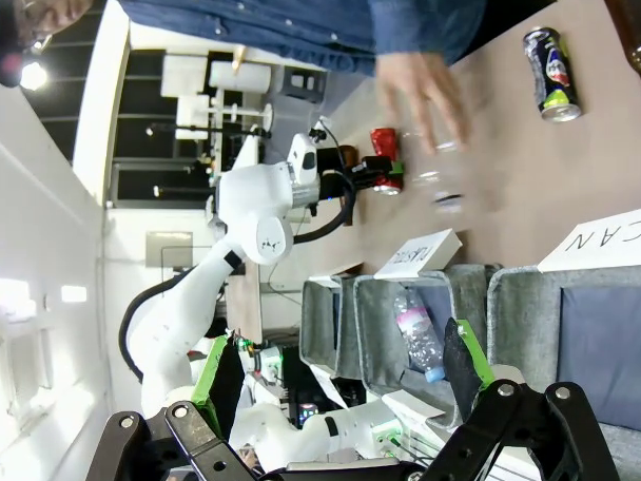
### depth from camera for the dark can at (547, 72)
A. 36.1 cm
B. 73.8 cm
A. 36.1 cm

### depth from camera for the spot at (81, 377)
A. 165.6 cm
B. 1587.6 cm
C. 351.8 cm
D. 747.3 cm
C. 351.8 cm

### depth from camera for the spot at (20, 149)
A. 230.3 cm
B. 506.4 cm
A. 230.3 cm

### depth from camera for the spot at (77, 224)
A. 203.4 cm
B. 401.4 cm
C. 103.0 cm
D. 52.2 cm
B. 401.4 cm

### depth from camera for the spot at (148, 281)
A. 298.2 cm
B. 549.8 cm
B. 549.8 cm

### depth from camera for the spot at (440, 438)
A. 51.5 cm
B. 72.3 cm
A. 51.5 cm

